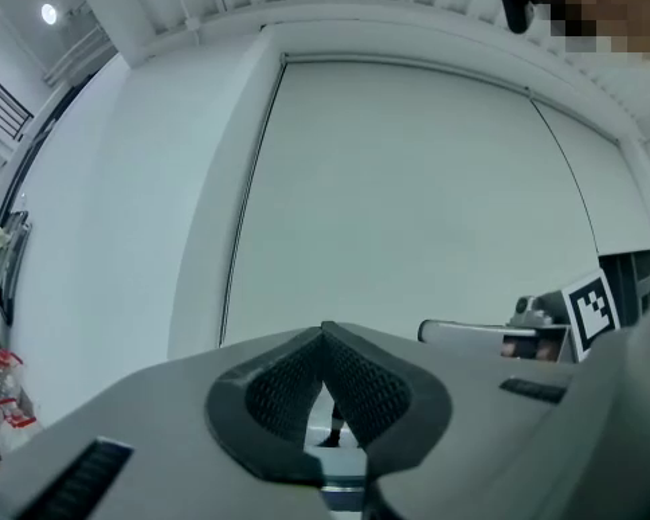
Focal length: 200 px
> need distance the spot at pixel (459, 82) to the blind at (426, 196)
93.1 centimeters
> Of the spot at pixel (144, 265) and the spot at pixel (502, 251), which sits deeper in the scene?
the spot at pixel (502, 251)
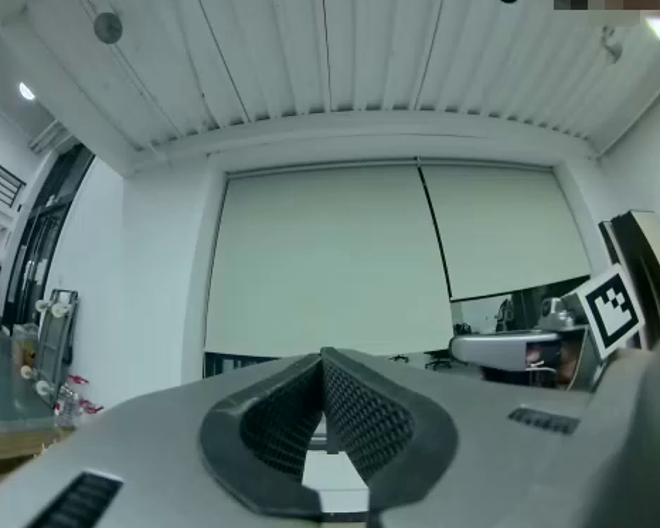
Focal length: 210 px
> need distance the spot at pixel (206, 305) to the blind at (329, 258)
96.6 centimeters
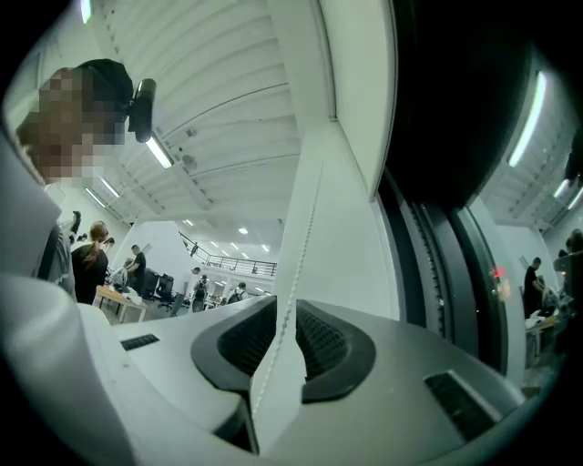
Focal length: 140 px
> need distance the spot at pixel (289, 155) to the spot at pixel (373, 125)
133.8 centimeters
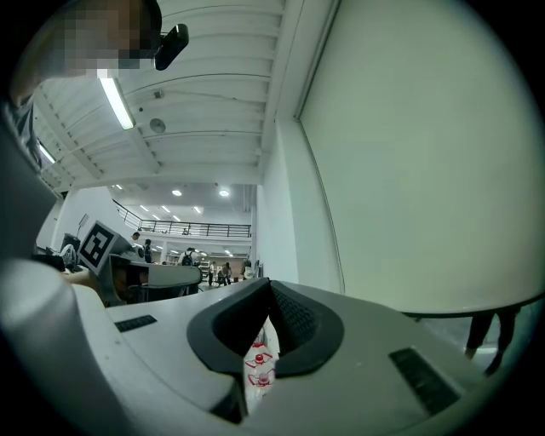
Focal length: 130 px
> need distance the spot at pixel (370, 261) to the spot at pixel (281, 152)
84.0 centimeters
